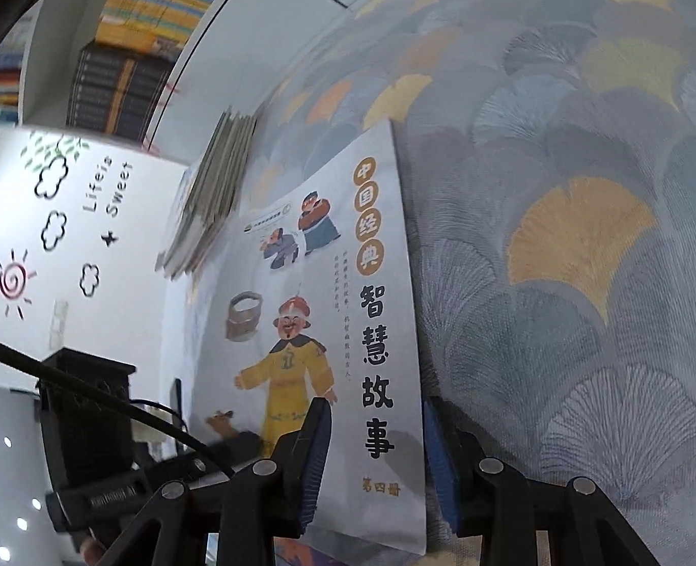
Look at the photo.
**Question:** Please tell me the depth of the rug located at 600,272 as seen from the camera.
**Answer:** About 72 mm.

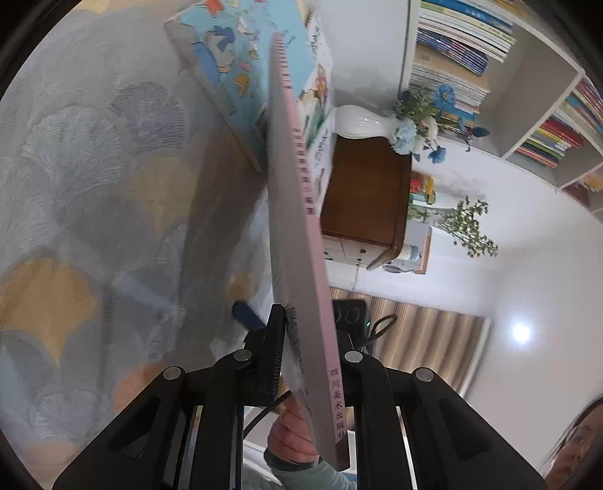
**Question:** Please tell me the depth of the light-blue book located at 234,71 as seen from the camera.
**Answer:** About 134 mm.

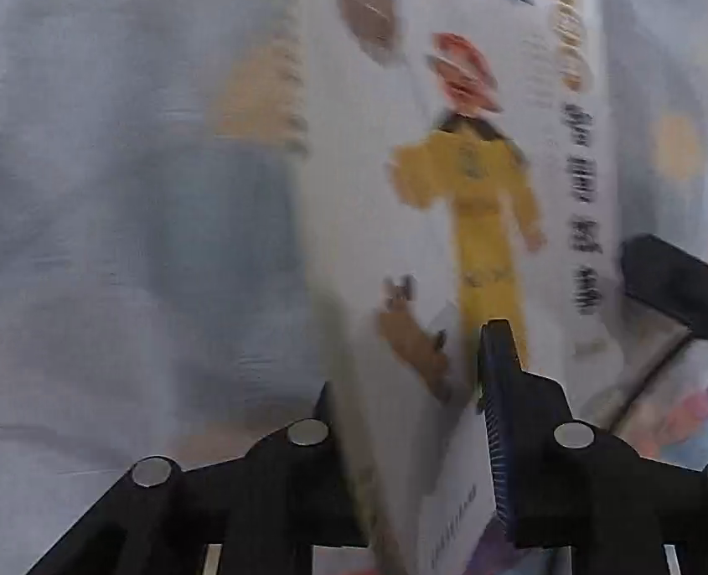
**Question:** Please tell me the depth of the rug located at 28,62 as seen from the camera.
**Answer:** About 88 mm.

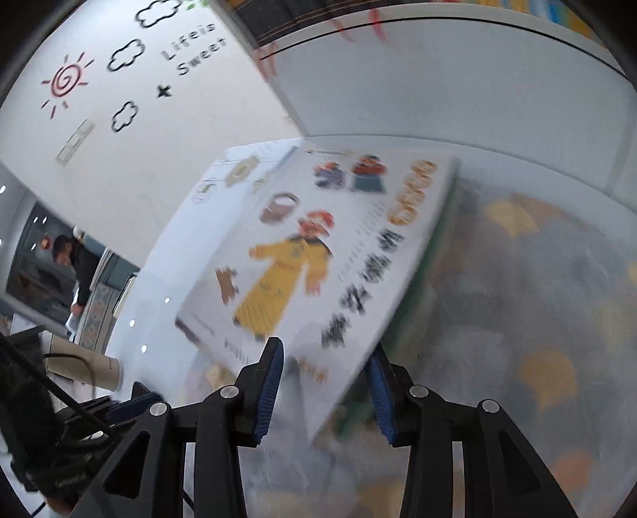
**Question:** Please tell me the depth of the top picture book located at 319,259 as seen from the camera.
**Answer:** About 156 mm.

